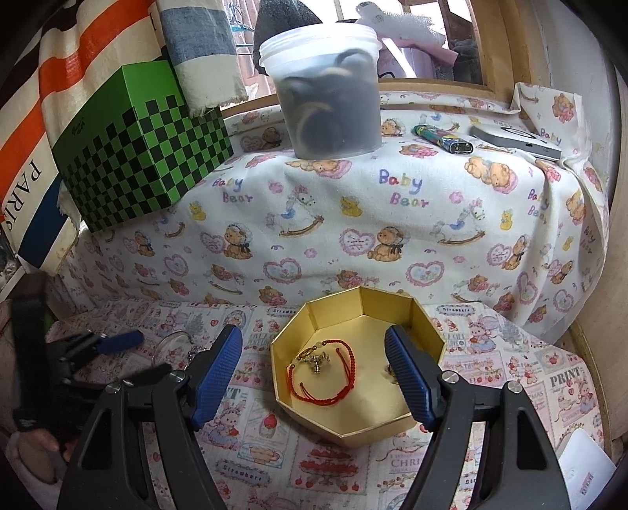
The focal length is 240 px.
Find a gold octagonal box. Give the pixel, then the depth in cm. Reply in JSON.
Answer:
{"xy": [355, 363], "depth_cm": 18.5}

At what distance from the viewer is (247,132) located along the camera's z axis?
0.245m

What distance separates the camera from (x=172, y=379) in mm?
67

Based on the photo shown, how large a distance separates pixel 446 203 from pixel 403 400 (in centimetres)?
14.7

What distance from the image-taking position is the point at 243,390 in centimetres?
18.2

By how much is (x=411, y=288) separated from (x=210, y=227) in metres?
0.196

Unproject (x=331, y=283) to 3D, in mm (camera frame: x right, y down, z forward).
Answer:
(16, 18, 227)

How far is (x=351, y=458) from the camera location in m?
0.126

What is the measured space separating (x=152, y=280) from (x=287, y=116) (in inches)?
10.40

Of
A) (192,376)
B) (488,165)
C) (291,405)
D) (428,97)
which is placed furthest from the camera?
(428,97)

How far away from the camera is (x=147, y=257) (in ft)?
0.801

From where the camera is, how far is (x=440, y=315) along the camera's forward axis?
0.683 ft

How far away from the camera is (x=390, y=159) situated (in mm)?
150

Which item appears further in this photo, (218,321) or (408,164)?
(218,321)

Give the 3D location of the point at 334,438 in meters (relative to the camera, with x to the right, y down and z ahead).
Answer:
(0.013, 0.106, 0.119)

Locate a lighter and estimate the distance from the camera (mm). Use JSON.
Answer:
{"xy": [444, 139], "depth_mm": 153}

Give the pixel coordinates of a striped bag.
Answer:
(28, 137)

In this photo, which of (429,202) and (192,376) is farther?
(429,202)

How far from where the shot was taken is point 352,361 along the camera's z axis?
0.588 ft

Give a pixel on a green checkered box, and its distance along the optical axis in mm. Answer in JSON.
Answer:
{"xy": [141, 153], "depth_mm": 136}

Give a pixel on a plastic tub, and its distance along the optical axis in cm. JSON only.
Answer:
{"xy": [328, 90], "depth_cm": 13.4}

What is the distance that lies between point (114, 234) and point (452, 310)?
406 millimetres

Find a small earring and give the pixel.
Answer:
(390, 370)
